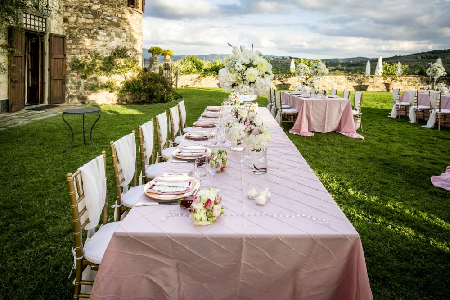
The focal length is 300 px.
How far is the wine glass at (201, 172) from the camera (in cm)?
183.8
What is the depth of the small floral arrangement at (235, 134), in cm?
239.6
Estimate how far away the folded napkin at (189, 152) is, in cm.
267.0
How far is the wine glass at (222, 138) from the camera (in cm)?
277.3
